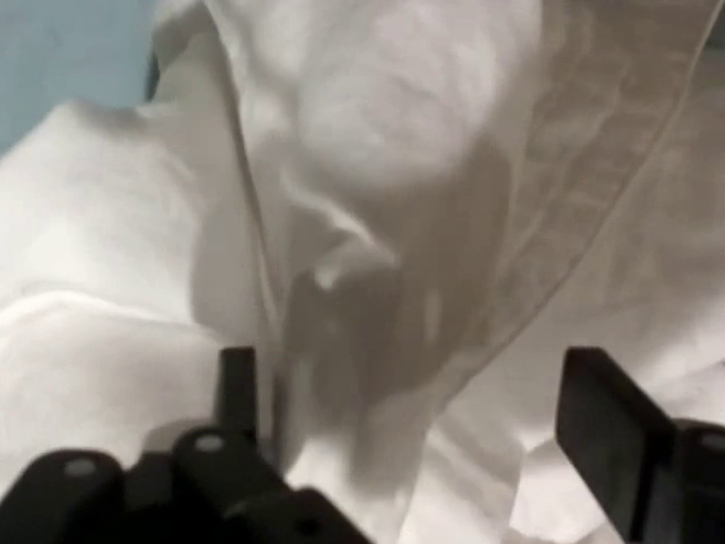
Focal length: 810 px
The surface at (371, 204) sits 174 mm from the camera.
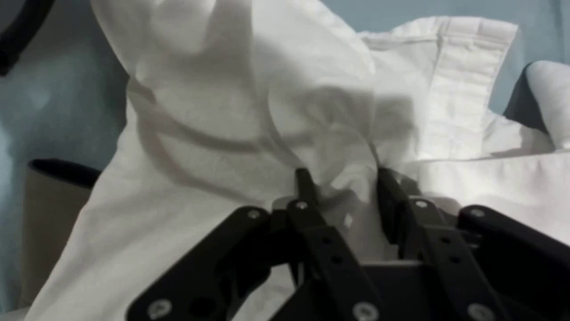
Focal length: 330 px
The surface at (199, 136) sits 148 mm from the camera.
